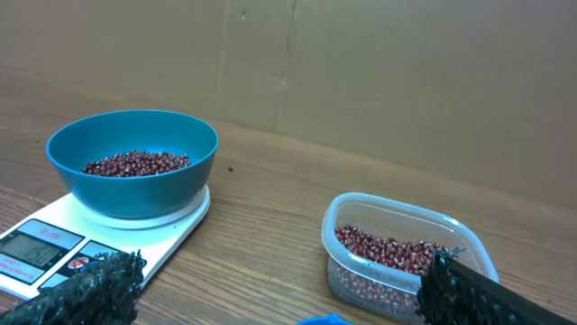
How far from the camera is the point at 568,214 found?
20.61 inches

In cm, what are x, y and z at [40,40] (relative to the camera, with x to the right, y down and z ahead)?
(-59.8, -29.4, 70.5)

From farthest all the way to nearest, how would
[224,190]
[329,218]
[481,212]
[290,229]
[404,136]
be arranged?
[404,136], [481,212], [224,190], [290,229], [329,218]

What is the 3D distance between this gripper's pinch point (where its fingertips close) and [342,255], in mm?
175

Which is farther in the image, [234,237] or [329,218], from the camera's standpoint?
[234,237]

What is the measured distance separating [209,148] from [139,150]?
10.9cm

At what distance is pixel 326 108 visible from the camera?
59.4cm

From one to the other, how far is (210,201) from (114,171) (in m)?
0.124

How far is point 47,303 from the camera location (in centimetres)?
5.9

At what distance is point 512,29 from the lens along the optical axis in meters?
0.466

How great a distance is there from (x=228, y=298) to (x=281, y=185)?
0.214m

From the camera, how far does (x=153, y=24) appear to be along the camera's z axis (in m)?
0.617

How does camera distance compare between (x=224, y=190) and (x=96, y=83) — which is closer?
(x=224, y=190)

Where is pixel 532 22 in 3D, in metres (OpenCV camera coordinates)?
(0.388, -0.219, 0.457)

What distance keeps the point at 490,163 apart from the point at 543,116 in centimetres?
11.2

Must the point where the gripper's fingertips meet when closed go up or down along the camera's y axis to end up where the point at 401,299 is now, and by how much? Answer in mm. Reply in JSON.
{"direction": "down", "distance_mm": 89}

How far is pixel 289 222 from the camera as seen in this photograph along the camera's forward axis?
15.35 inches

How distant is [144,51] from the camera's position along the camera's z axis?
2.123 feet

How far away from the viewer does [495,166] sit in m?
0.554

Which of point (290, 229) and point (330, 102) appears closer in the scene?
point (290, 229)

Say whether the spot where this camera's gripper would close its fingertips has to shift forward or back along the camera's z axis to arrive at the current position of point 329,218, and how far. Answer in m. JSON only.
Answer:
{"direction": "forward", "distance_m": 0.197}

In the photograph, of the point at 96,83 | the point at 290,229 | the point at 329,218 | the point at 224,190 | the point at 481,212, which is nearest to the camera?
the point at 329,218

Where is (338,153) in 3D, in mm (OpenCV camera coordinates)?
(108, -15, 601)

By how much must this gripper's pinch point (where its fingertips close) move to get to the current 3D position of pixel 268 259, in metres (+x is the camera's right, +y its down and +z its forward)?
(-0.020, 0.076, 0.234)

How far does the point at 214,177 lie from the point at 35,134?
0.322 m

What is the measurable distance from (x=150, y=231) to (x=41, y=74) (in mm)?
718

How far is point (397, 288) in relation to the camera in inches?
9.63
